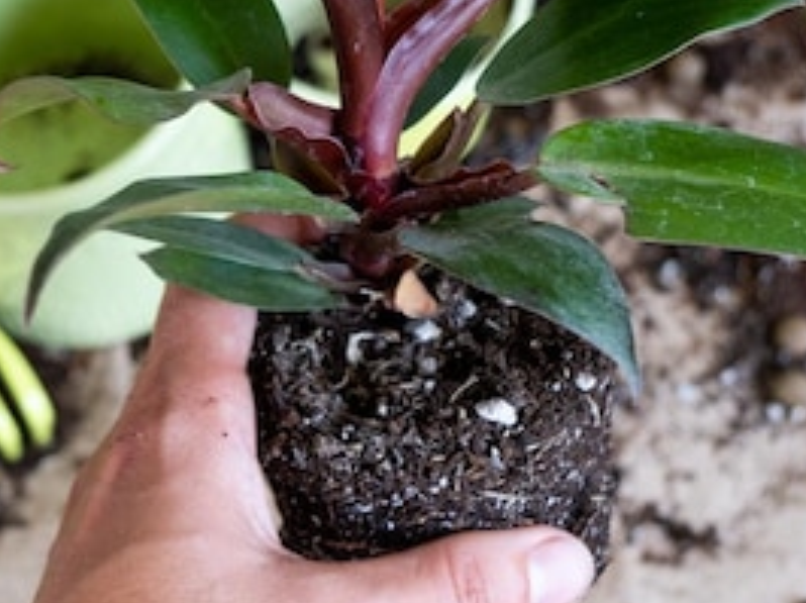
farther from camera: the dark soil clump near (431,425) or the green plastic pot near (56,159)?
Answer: The green plastic pot.
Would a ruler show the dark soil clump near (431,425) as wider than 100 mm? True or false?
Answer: False.
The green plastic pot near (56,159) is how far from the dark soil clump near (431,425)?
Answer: 240 mm.
